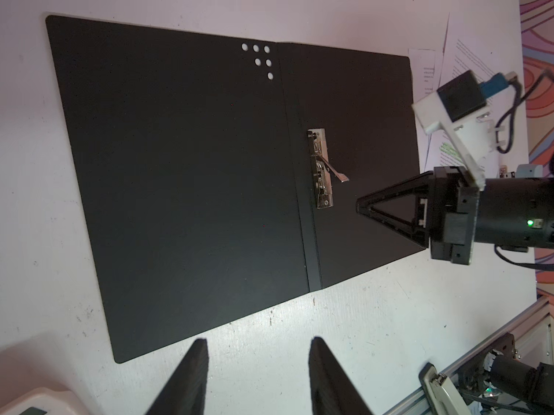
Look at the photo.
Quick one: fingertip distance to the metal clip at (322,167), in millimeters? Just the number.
289
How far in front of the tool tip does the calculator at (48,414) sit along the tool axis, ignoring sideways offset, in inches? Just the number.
2.0
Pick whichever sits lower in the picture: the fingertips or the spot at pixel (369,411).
the spot at pixel (369,411)
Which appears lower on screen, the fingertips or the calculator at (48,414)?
the calculator at (48,414)
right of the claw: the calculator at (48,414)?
no
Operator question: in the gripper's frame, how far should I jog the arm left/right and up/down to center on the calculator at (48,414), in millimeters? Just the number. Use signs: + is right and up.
-165, -135
